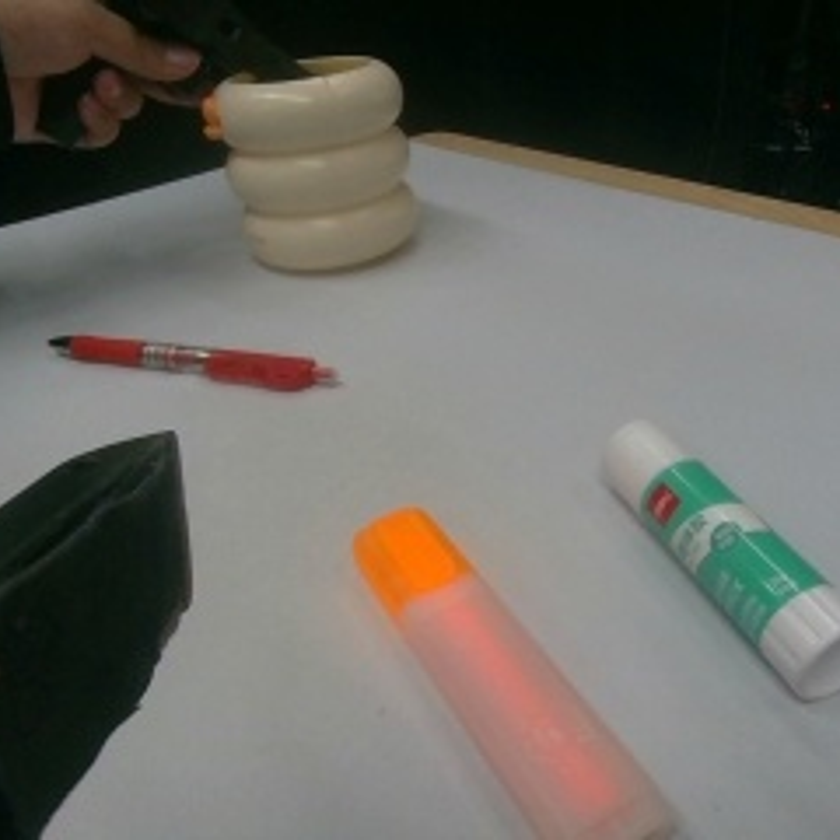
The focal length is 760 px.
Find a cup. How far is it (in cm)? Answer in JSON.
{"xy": [316, 166], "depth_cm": 39.4}
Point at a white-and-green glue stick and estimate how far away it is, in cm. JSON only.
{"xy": [740, 554], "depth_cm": 20.1}
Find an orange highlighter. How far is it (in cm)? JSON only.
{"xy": [509, 691], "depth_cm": 17.8}
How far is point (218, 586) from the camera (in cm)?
23.4
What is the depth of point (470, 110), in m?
1.61
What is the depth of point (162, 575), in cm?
8.2
